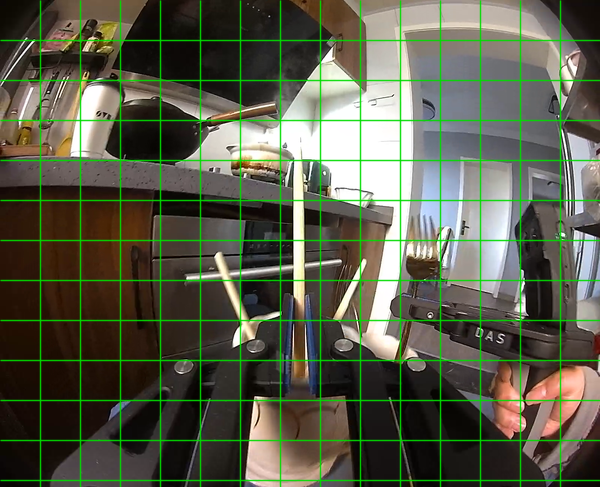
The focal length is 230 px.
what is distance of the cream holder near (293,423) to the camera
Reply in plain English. It's 3.9 inches away.
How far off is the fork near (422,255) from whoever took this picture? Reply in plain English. The fork near (422,255) sits about 6.7 inches away.
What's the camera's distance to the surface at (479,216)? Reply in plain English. It's about 107.7 inches away.
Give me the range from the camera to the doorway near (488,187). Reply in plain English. 102.0 inches from the camera.
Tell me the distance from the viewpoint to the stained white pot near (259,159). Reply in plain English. Estimated at 29.7 inches.
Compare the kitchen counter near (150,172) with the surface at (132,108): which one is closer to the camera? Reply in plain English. The nearer one is the kitchen counter near (150,172).
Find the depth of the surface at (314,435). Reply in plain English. About 3.9 inches.
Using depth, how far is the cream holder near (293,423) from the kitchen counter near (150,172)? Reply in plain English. ~14.5 inches
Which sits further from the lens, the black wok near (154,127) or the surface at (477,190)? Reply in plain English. The surface at (477,190), I'd say.
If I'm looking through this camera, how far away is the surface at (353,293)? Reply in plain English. 6.5 inches from the camera.
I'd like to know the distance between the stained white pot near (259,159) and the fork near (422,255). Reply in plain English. Just about 27.5 inches.
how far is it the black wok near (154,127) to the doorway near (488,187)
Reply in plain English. 157.8 inches or so.
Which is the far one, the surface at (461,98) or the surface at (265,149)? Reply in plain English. the surface at (461,98)
